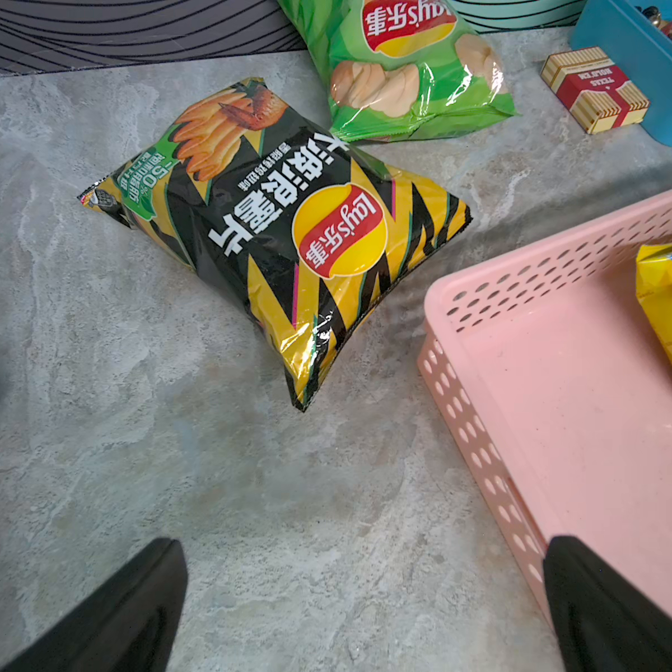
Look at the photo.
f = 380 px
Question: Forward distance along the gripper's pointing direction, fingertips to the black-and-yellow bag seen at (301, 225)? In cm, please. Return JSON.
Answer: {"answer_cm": 16.5}

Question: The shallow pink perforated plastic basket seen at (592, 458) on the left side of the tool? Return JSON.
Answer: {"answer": false}

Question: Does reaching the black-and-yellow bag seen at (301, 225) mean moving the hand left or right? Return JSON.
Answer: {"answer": "left"}

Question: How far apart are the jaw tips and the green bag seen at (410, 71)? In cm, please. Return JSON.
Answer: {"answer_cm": 31.6}

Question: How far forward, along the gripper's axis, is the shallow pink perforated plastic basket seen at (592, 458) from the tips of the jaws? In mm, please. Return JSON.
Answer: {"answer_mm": 125}

